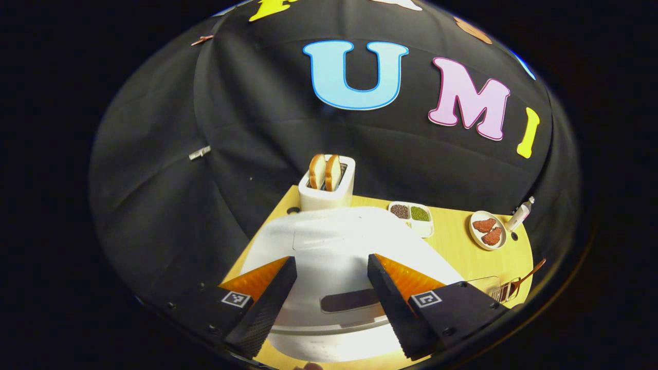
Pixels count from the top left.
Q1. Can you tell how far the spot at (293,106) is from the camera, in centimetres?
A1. 49.5 cm

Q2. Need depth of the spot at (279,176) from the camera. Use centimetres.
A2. 69.5 cm

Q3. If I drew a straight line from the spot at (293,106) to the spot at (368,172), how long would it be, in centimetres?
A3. 38.5 cm

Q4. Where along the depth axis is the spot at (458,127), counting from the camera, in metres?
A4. 0.387 m

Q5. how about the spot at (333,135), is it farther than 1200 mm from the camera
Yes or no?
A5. no

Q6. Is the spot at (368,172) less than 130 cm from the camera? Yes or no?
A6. yes

